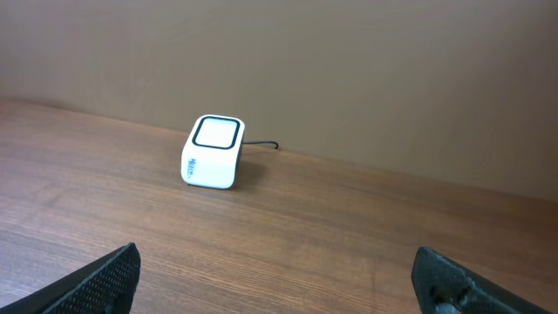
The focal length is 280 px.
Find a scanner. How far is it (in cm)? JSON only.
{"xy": [214, 150], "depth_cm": 46.1}
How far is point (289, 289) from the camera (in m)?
0.310
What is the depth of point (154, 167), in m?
0.510
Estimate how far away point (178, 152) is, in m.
0.575
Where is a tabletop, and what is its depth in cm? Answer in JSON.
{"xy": [350, 244], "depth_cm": 38.7}
